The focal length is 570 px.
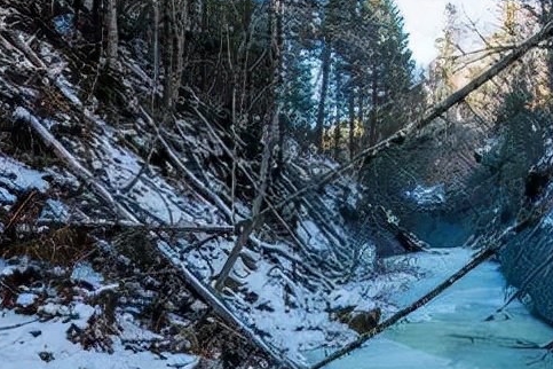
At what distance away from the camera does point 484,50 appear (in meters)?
3.72

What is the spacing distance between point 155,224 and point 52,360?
2278 millimetres

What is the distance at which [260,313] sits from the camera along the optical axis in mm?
7550

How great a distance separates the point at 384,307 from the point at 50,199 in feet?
18.2

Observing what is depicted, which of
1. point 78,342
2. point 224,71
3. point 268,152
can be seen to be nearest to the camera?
point 78,342

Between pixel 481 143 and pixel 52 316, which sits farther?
pixel 481 143

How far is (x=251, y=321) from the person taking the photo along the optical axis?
23.0ft

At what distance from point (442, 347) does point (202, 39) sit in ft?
49.8

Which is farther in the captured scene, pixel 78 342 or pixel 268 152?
pixel 268 152

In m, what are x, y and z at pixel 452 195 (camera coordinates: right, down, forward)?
(12.04, 0.71, 37.21)

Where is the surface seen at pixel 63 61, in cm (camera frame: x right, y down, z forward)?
(-366, -219, 1212)

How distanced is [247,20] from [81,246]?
9.80 m

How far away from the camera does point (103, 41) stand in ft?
46.1

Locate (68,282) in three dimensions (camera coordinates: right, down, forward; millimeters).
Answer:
(-1816, 937, 5893)

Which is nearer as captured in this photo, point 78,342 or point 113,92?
point 78,342

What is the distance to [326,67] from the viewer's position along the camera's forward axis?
22.1 m

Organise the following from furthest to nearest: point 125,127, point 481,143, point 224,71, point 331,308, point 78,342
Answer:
point 481,143 → point 224,71 → point 125,127 → point 331,308 → point 78,342

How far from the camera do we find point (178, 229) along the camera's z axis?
4.72m

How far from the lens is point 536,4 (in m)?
25.3

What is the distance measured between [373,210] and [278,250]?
7808 mm

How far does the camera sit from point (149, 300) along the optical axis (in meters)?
6.26

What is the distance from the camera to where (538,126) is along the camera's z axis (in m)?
21.8

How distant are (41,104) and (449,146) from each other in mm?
6306
